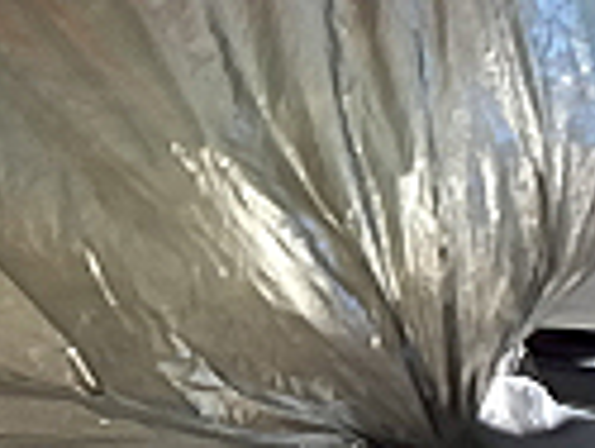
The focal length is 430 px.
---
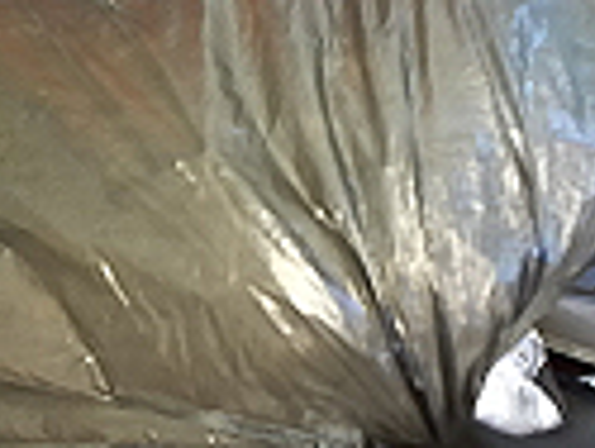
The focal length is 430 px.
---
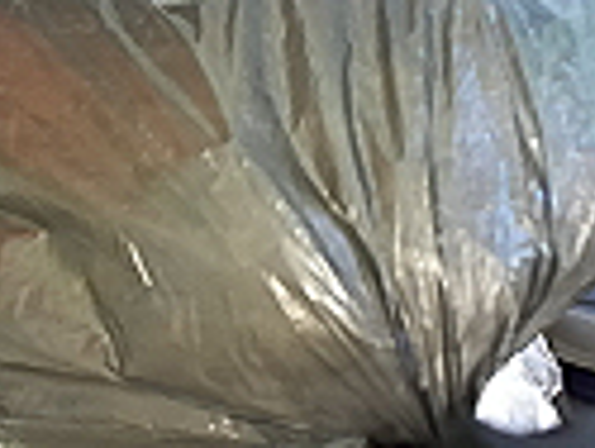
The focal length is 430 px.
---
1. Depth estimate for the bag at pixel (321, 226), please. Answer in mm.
about 121 mm
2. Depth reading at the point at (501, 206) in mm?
about 122 mm
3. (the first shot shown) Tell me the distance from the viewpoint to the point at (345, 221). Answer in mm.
about 119 mm
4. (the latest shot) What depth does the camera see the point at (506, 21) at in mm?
about 129 mm
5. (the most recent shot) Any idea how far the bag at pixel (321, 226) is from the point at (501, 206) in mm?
about 53 mm
